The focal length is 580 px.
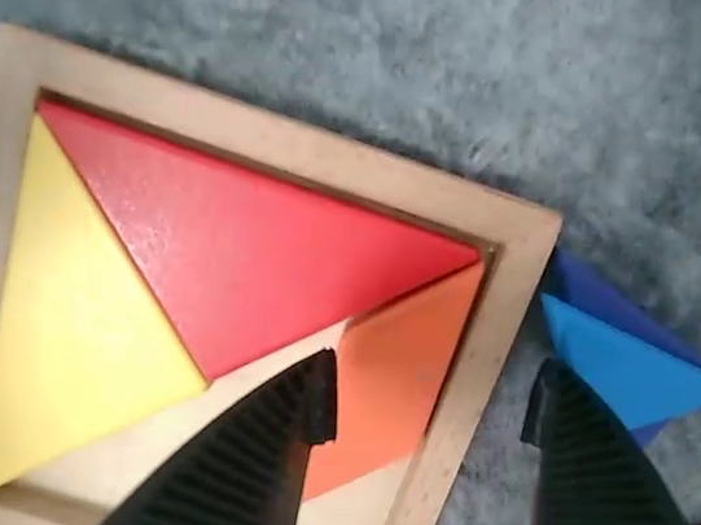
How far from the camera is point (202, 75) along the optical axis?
12.8 cm

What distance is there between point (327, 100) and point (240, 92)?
1.9cm

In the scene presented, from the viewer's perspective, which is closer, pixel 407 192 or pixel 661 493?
pixel 661 493

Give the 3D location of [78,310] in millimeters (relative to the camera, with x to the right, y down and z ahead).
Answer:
(-61, 11, 135)

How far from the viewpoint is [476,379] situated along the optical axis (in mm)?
132

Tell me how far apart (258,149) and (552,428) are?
0.259ft

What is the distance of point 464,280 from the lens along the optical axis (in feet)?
0.411

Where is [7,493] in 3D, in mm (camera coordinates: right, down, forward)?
(-87, 59, 152)

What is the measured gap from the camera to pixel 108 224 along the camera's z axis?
0.425 ft

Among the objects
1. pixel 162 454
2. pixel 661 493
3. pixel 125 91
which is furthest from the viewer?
pixel 162 454

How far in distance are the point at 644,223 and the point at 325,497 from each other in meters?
0.102

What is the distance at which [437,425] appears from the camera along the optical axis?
136mm

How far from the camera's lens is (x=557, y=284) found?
13.0 centimetres

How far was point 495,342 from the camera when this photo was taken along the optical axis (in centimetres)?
13.0

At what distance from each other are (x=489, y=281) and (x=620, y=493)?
0.054 metres

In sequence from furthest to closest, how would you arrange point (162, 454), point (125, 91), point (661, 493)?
1. point (162, 454)
2. point (125, 91)
3. point (661, 493)

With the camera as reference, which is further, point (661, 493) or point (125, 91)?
point (125, 91)

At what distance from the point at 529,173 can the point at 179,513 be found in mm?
96

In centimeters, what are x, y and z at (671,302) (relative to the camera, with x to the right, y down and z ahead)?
(7.5, 0.9, 13.3)

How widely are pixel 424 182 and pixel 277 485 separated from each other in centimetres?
6.6

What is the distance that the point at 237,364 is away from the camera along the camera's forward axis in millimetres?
134

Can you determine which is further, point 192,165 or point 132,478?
point 132,478

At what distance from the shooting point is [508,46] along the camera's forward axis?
0.123 m
